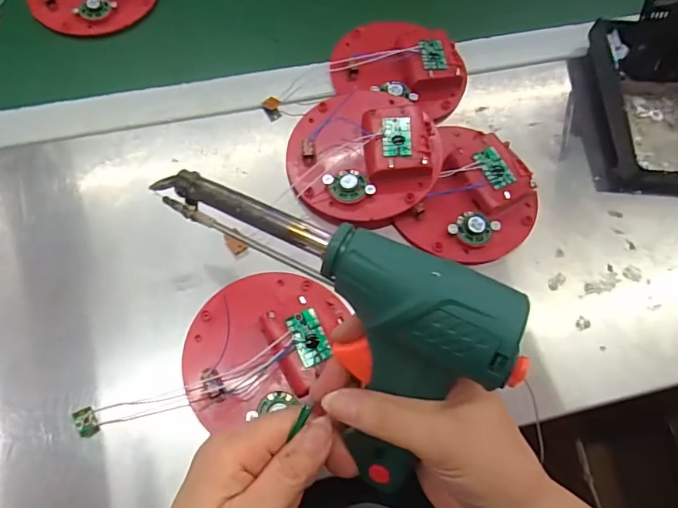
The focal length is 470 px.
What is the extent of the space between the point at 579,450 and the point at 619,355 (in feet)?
1.374

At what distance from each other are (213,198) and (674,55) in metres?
0.451

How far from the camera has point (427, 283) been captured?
0.640 ft

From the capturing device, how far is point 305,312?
1.052 ft

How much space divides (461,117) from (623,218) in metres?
0.158

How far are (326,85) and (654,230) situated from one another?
11.90 inches

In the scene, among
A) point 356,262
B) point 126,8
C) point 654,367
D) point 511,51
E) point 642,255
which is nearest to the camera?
point 356,262

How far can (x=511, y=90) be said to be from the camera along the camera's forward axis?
1.495 feet

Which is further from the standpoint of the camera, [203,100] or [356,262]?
[203,100]

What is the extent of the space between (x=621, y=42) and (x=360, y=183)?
0.311m

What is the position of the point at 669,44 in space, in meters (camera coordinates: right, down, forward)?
(0.288, -0.184, 0.435)

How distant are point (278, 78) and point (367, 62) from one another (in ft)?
0.269

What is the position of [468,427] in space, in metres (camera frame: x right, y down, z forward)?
(0.058, 0.078, 0.217)

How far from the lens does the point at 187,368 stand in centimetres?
31.7

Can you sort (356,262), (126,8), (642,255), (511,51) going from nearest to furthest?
(356,262) < (642,255) < (126,8) < (511,51)

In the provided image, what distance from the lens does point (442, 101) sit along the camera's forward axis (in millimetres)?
430

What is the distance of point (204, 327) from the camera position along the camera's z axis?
32.7cm

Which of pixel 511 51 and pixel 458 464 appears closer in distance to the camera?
pixel 458 464

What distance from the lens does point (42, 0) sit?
17.11 inches

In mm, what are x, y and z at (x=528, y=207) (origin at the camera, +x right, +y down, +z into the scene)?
(153, -38, 396)

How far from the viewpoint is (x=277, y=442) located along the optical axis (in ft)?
0.748

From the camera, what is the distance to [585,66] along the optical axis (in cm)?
48.6

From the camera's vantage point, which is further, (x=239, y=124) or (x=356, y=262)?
(x=239, y=124)
